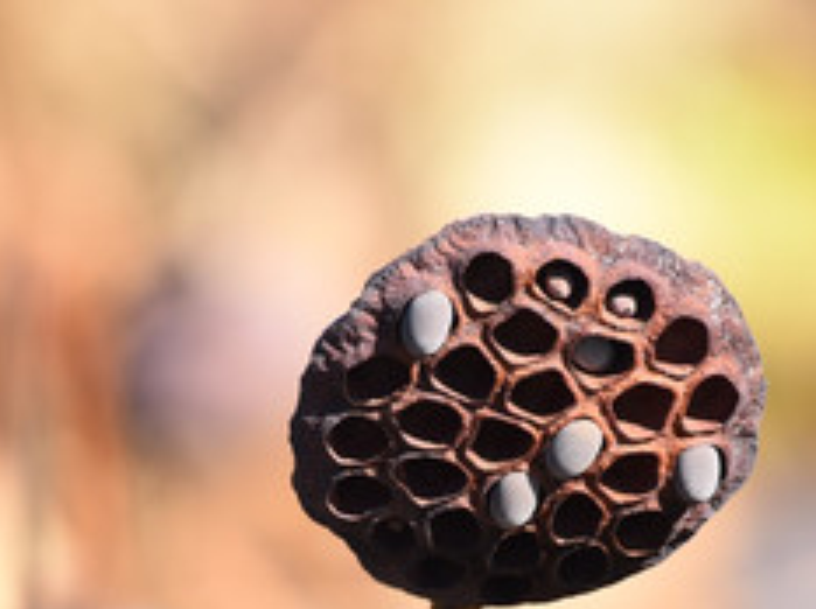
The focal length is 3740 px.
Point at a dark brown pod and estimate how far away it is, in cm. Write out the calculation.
Location: (527, 411)
Opposite edges: (295, 467), (758, 355)
Size in pixels = √((758 − 295)² + (467 − 355)²) = 476 px
True size ≈ 9.8 cm
Depth = focal length × true size / size in pixels = 3740 × 9.8 / 476 = 77.0 cm
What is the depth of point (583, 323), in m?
0.764
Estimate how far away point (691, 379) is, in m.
0.776
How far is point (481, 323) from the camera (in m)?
0.760
